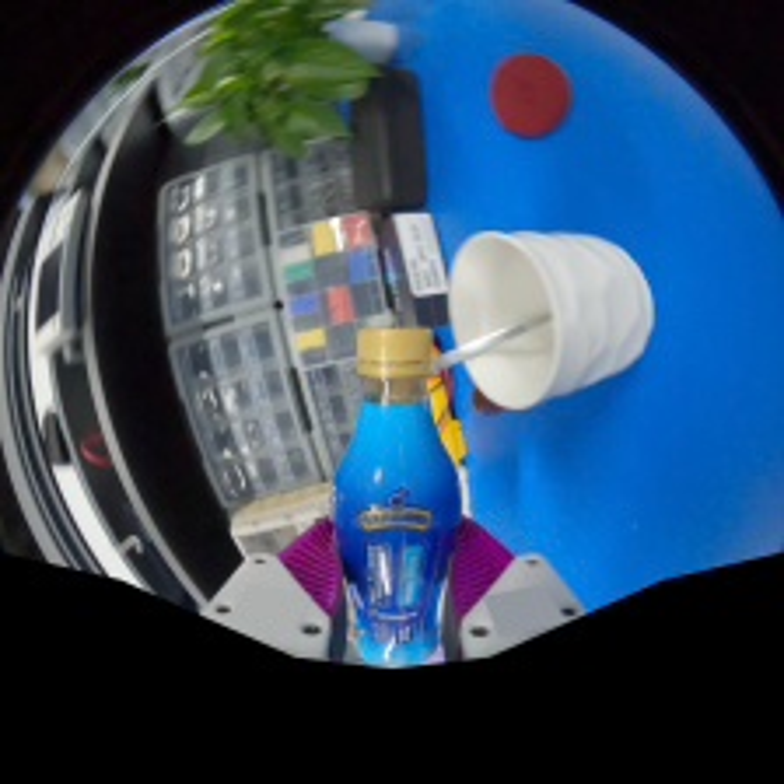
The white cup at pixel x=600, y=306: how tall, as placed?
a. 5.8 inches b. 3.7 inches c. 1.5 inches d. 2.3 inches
b. 3.7 inches

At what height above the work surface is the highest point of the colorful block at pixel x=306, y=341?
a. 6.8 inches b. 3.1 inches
a. 6.8 inches

